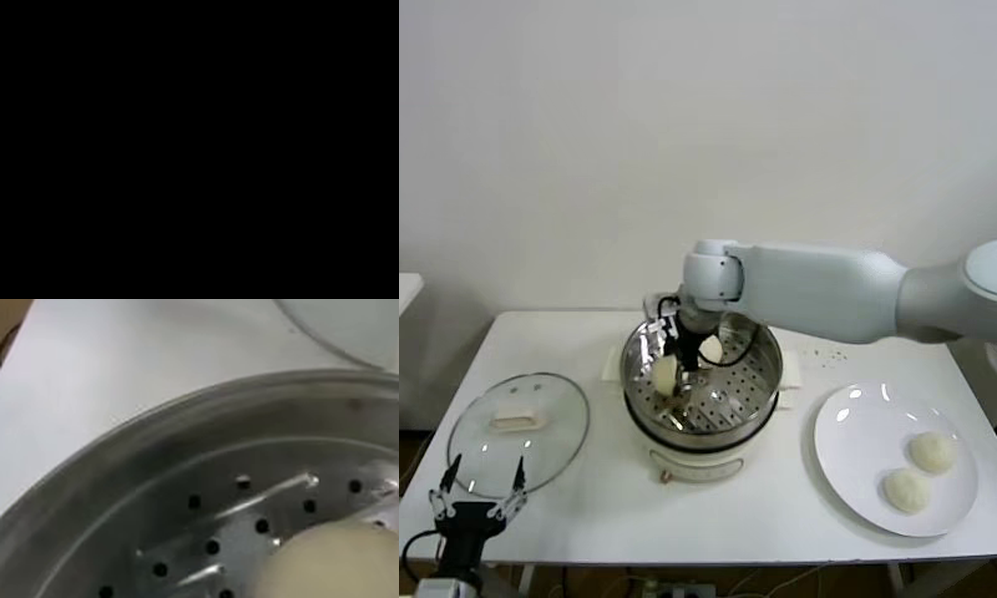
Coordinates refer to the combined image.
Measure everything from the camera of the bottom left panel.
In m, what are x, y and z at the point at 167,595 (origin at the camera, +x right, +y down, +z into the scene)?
(-0.014, 0.066, 0.246)

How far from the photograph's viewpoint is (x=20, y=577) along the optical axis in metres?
0.214

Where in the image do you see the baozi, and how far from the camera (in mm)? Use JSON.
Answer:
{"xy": [344, 597], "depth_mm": 206}

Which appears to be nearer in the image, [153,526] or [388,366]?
[153,526]

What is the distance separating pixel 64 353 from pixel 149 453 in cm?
22.3

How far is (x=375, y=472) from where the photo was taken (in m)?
0.244

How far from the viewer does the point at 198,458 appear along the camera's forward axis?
0.242 meters

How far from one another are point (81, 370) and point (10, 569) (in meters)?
0.245

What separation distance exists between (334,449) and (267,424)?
3.3cm

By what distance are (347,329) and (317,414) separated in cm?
21.3

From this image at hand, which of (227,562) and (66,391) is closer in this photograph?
(227,562)

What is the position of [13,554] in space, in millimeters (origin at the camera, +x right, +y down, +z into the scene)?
(-64, 38, 207)

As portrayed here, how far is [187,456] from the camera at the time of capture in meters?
0.239

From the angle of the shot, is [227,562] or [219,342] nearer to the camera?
[227,562]

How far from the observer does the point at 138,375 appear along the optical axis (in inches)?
16.75

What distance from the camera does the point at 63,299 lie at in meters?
0.443

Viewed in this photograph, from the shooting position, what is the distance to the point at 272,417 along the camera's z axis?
0.243 m

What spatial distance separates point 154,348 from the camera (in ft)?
1.409
